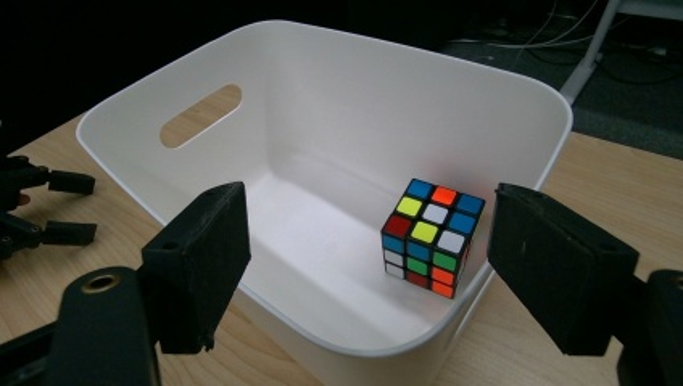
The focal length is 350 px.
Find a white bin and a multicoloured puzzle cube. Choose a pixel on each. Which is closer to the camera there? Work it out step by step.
White bin: pixel (368, 113), depth ≈ 29.5 cm
Multicoloured puzzle cube: pixel (430, 225), depth ≈ 23.9 cm
Compare the depths: 23.9 < 29.5
Answer: multicoloured puzzle cube
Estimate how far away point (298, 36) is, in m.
0.290
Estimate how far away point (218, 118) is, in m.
0.476
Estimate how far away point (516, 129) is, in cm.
21.5
